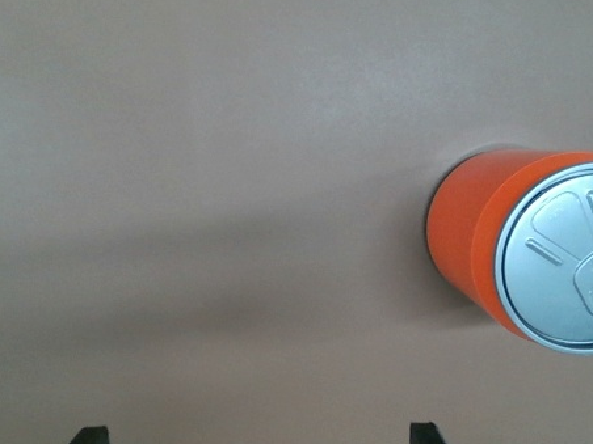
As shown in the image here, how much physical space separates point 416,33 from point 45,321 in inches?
22.26

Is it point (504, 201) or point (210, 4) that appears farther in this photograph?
point (210, 4)

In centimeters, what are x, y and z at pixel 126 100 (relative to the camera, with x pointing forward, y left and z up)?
(58.9, 19.5, 14.0)

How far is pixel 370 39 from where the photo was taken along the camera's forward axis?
577 millimetres

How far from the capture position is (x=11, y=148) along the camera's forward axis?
0.598 m

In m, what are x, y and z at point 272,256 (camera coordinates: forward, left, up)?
(0.614, 0.029, -0.042)

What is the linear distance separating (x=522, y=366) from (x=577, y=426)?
0.116 metres

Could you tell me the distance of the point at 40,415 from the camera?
65.1 cm

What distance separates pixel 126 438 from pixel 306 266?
0.333 meters

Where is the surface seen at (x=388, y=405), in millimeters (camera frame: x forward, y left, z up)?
(642, -119, -237)

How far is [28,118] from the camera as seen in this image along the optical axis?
593mm

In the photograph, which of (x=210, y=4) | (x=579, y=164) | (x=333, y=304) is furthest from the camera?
(x=333, y=304)

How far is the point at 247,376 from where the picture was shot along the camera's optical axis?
2.096ft

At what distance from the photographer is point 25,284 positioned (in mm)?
624

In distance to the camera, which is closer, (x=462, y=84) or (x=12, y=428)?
(x=462, y=84)

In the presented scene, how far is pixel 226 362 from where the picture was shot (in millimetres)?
636

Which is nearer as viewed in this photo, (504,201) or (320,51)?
(504,201)

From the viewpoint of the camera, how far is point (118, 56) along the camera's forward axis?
58.1cm

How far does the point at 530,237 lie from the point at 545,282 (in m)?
0.043

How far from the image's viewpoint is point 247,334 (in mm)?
630

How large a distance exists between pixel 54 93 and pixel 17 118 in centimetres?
5.4

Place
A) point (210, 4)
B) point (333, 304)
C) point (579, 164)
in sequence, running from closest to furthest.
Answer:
1. point (579, 164)
2. point (210, 4)
3. point (333, 304)

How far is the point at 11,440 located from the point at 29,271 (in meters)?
0.240
